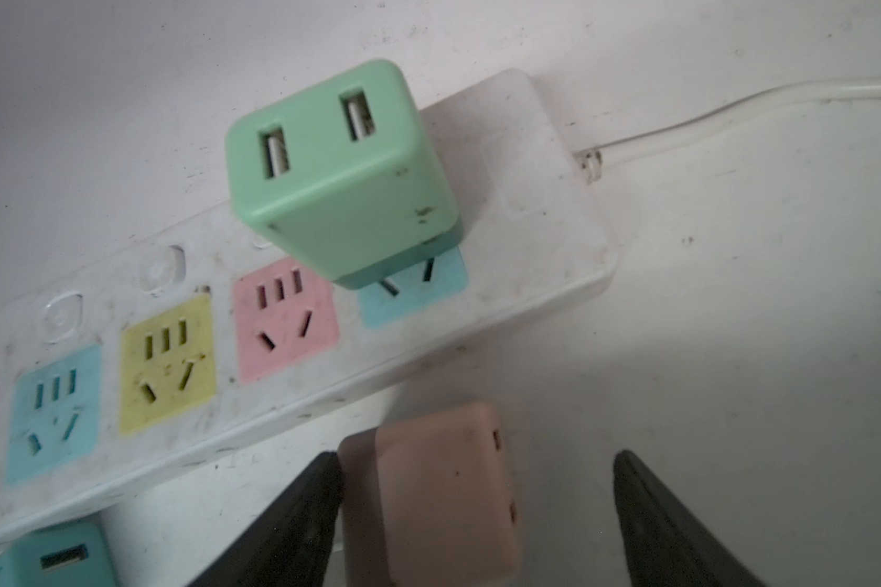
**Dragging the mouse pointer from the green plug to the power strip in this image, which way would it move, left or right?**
left

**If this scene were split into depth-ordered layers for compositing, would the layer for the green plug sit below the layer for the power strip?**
no

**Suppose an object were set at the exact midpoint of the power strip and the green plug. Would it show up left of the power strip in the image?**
no

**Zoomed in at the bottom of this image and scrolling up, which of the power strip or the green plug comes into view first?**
the power strip

